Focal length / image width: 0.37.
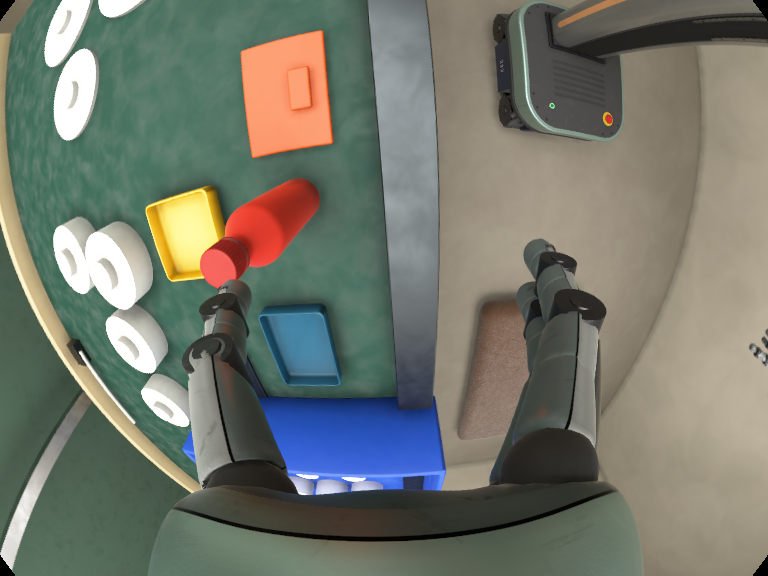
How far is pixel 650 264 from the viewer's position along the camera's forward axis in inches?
44.27

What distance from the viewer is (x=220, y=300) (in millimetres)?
106

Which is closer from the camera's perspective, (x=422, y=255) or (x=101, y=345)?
(x=422, y=255)

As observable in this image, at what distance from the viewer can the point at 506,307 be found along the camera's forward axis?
115.1 cm

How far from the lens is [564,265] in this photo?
0.091 metres

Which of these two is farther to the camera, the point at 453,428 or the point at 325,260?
the point at 453,428

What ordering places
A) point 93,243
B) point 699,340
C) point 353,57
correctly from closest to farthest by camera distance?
point 353,57 → point 93,243 → point 699,340

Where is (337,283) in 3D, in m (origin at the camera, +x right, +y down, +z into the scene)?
(-0.062, -0.006, 0.375)

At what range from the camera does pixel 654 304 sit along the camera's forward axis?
1.268m

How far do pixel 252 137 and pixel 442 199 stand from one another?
850 mm

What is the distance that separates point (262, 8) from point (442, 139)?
82.0 cm

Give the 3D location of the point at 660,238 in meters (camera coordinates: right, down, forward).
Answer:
(1.582, -0.283, 1.040)

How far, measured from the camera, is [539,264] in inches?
3.91

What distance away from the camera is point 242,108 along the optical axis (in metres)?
0.256

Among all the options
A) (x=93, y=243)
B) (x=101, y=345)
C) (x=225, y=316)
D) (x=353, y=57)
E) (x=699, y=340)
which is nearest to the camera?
(x=225, y=316)

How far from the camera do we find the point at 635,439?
53.99 inches

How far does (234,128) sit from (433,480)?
0.624 metres

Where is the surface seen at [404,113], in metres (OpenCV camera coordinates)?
(0.020, -0.171, 0.239)

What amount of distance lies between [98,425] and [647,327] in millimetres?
3227

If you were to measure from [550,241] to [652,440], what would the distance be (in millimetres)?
1840

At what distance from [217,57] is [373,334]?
444mm

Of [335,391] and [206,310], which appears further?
[335,391]

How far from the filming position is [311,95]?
24.5 cm
